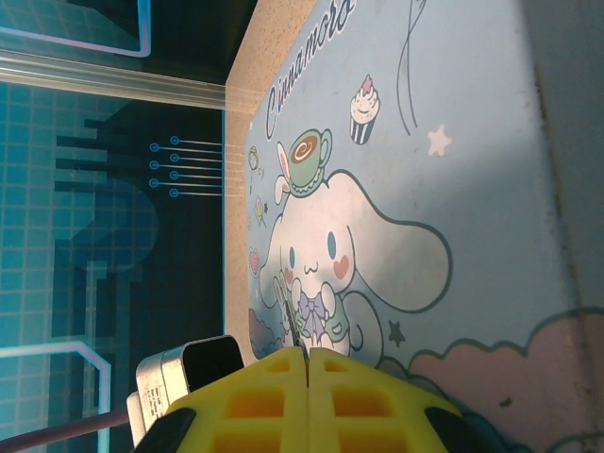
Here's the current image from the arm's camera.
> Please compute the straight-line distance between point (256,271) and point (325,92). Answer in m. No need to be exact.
About 0.09 m.
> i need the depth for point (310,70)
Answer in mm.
About 115 mm.
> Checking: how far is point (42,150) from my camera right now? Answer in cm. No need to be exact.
About 68 cm.
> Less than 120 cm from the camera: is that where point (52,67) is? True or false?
True.
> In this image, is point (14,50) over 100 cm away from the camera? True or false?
False.
